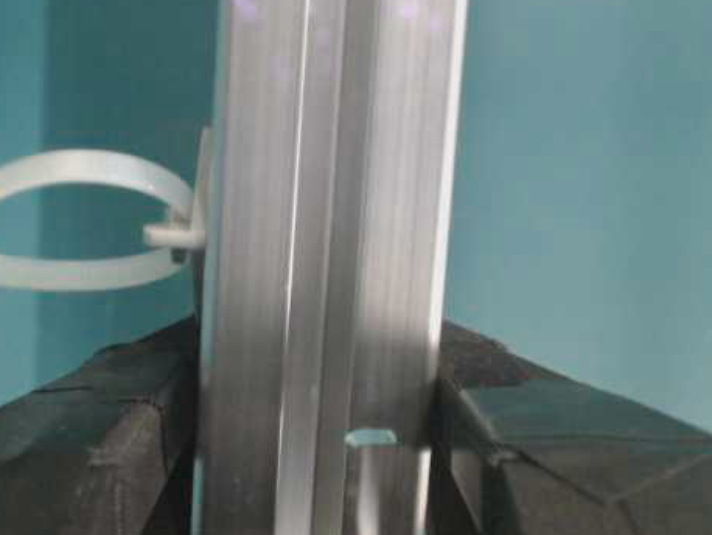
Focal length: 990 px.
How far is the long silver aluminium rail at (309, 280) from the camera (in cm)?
11.3
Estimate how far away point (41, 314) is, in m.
0.250
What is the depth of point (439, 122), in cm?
11.1
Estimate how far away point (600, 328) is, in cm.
25.4
